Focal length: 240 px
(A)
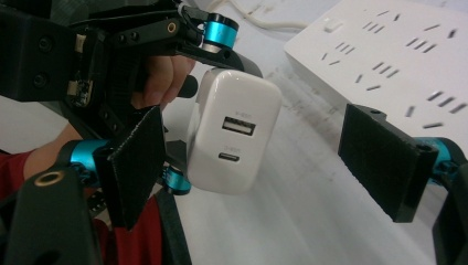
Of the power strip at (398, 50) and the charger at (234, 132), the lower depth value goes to the charger.
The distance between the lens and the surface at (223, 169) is 4.0in.
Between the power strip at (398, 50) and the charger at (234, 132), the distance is 5.3in.
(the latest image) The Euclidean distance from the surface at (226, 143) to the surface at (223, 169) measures 0.5in.
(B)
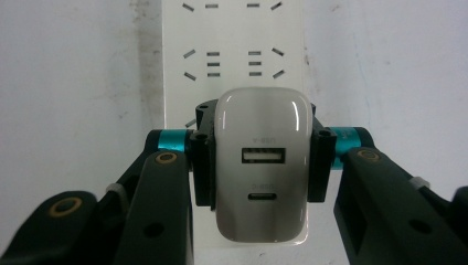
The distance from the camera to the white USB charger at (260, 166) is 3.5in.
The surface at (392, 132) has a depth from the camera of 6.9in.
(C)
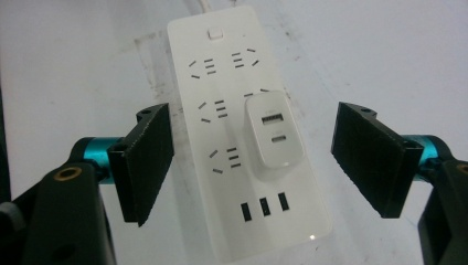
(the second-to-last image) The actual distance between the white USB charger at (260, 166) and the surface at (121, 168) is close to 4.9in.
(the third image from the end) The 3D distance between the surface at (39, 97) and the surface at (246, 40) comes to 11.0in.
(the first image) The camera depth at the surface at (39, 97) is 5.3in.
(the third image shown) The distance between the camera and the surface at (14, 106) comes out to 9.2in.
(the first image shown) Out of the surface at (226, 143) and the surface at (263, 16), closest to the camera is the surface at (226, 143).
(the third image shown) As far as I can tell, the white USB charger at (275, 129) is 5.4in from the camera.
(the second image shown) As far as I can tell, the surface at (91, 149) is 6.8in from the camera.
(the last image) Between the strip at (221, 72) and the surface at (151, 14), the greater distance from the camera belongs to the surface at (151, 14).
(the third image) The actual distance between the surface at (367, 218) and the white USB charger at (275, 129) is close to 4.8in.
